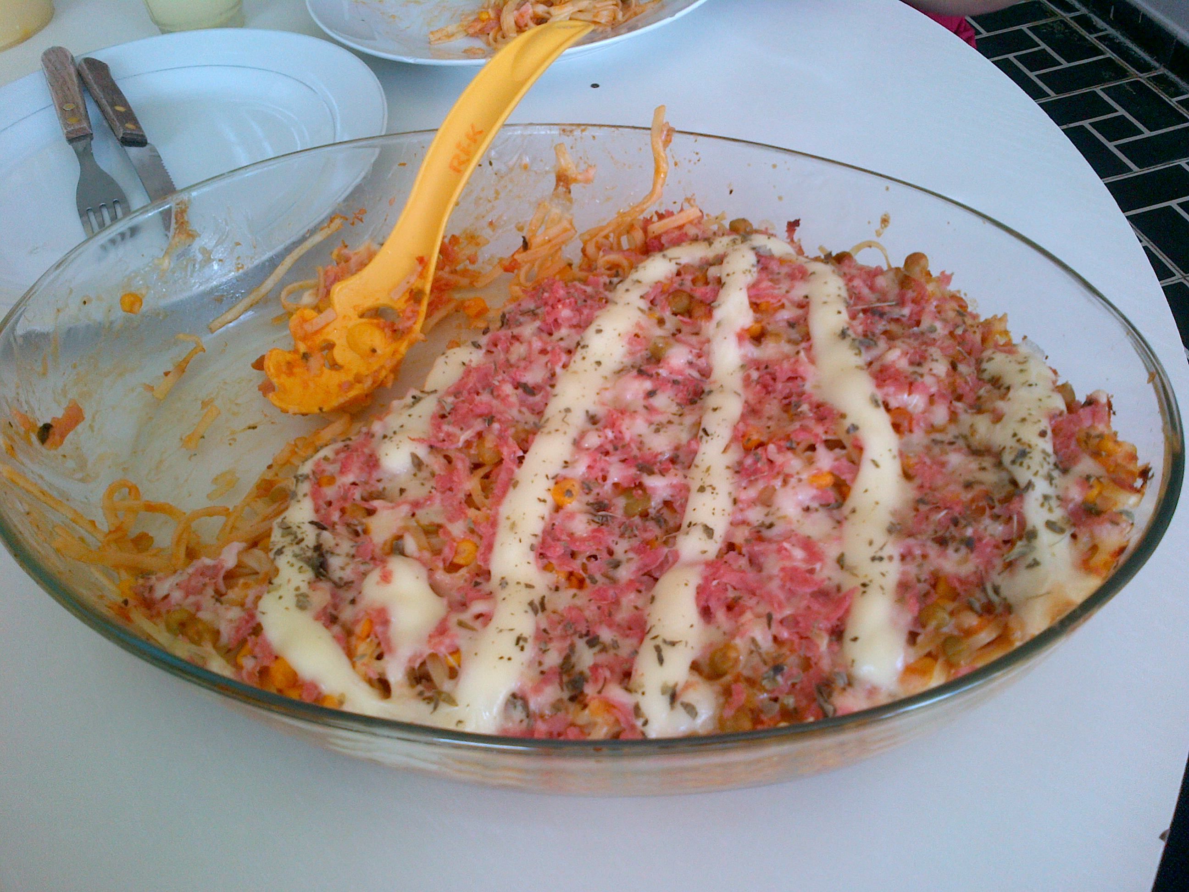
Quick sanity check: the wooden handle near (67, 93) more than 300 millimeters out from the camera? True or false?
true
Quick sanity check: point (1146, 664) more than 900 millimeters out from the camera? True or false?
false
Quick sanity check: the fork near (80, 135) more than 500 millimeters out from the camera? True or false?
true
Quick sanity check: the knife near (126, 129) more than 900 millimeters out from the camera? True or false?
false
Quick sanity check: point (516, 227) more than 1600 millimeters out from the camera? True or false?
false
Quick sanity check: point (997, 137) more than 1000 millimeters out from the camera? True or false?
false
